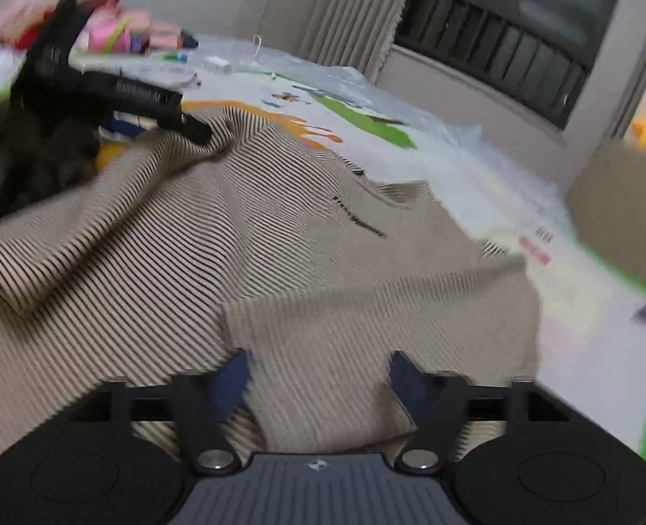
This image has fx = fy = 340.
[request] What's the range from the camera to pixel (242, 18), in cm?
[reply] 165.6
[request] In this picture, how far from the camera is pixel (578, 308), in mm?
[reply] 346
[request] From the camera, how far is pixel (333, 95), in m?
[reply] 0.772
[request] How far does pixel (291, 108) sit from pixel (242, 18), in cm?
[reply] 167.6
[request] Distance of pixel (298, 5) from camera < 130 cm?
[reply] no
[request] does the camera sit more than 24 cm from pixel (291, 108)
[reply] yes
